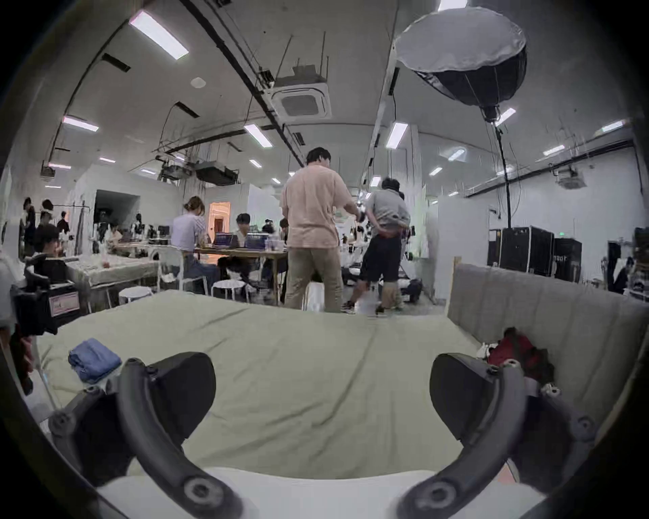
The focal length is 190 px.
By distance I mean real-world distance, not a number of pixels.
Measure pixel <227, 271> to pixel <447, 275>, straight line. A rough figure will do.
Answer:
3.6 m
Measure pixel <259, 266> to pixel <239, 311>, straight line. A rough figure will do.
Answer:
2.1 m
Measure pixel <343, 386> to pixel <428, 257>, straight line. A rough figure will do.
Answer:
3.3 m
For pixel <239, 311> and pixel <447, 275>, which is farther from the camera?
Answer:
pixel <447, 275>
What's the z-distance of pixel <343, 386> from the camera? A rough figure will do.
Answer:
0.5 m
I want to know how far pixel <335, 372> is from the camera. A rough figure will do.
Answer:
0.5 m
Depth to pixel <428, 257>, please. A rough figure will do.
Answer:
3.2 m
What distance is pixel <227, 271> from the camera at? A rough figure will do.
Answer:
2.8 m
